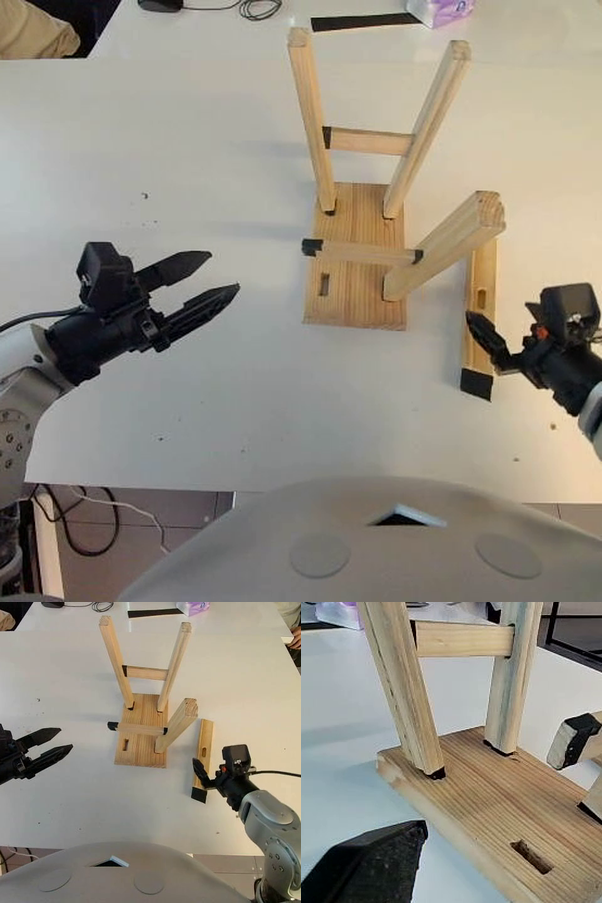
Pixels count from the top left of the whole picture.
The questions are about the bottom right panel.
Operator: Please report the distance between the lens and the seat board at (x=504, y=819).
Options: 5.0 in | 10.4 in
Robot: 10.4 in
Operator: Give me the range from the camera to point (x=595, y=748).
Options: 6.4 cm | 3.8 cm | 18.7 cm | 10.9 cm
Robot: 18.7 cm
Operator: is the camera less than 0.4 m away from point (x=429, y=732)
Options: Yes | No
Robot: Yes
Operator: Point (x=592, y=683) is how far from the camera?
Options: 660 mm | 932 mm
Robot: 660 mm
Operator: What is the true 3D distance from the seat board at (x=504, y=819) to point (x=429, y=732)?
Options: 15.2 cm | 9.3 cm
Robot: 9.3 cm
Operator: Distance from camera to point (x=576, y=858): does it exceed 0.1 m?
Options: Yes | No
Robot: Yes
